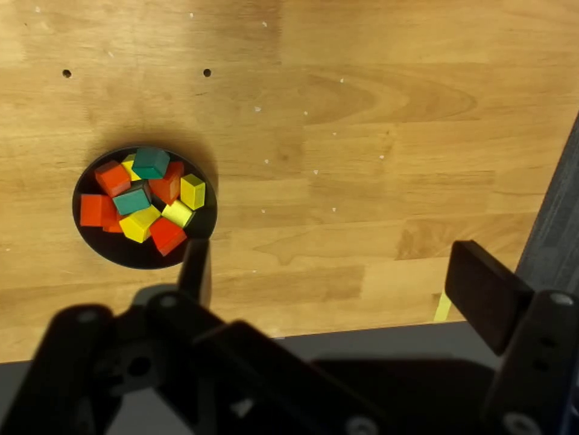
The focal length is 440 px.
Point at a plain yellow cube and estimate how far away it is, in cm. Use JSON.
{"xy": [192, 185], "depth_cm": 54.7}
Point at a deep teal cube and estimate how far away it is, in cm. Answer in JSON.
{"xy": [152, 157], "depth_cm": 53.6}
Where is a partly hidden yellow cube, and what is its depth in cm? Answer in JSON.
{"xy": [136, 224], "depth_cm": 56.2}
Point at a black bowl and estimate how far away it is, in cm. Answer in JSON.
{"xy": [133, 254], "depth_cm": 58.8}
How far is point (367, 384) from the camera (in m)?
0.087
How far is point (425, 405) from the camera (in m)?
0.083
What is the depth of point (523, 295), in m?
0.125
